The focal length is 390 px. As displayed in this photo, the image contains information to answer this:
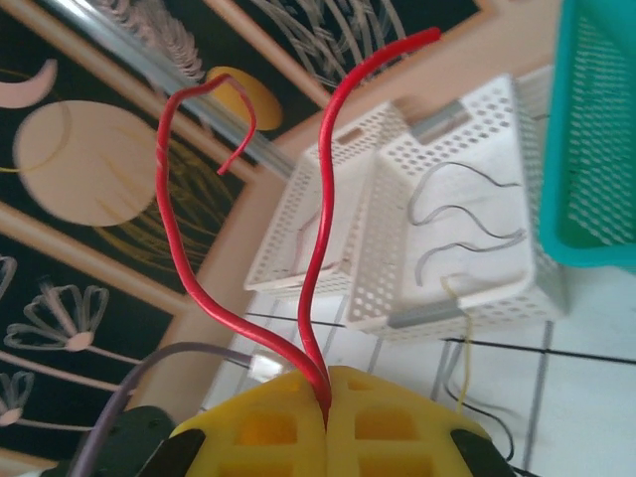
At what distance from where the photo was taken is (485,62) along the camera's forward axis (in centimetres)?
57.1

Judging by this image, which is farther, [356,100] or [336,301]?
[356,100]

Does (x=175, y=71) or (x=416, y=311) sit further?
(x=175, y=71)

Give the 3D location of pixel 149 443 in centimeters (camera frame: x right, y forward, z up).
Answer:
(-10.4, 24.2, -12.5)

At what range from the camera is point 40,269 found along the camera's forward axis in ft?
2.28

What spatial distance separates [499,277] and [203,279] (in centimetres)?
63.8

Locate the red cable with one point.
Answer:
(325,219)

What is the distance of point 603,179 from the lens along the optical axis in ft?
1.07

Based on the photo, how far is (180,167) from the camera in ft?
2.83

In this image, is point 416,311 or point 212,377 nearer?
point 416,311

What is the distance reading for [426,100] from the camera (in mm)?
672

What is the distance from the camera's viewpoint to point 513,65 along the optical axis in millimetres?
557

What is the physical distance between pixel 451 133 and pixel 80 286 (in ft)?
2.28

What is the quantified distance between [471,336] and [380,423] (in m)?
0.37

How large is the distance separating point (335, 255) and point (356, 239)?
5.80 inches

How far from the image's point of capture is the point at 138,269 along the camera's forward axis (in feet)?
2.60

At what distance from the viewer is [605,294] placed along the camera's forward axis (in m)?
0.33

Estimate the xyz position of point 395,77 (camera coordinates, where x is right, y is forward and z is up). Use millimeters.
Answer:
(130, 655, 278)
